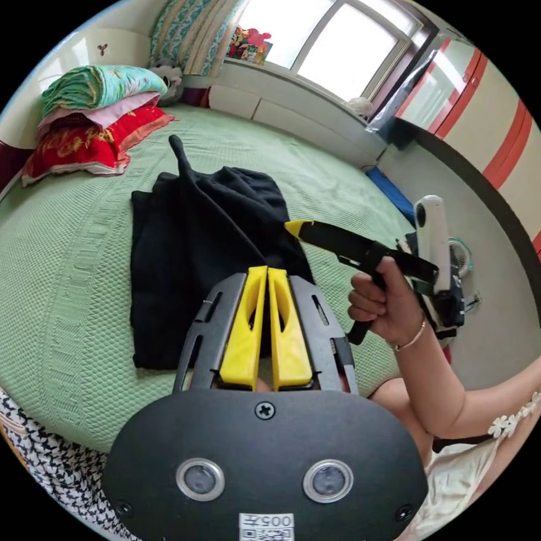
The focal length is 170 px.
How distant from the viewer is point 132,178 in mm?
257

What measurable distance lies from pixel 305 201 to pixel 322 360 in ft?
1.407

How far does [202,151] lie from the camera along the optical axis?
41.4cm

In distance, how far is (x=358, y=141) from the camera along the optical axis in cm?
113.6

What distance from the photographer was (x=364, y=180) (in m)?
1.048

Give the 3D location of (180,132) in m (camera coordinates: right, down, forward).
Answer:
(-0.315, -0.491, 0.456)

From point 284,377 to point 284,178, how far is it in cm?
50.9

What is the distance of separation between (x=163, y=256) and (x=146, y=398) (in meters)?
0.155

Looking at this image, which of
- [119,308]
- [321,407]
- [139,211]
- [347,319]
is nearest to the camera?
[321,407]

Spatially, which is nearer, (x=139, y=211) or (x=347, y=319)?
(x=139, y=211)

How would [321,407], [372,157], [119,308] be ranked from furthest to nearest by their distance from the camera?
[372,157] > [119,308] > [321,407]

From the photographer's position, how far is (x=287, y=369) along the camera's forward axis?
2.48 inches

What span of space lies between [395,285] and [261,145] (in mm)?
716

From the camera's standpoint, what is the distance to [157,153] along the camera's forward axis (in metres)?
0.338

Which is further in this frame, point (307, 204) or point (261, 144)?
point (261, 144)

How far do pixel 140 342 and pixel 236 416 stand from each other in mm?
147

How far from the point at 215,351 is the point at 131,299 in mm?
155

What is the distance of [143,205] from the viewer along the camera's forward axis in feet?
0.709

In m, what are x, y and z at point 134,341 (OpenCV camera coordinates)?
(-0.132, 0.067, 0.129)

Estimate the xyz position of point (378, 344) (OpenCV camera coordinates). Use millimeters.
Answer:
(205, 135, 273)

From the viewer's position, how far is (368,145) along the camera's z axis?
1.169 m

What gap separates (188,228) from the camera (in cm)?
20.9

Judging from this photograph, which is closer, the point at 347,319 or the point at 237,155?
the point at 347,319
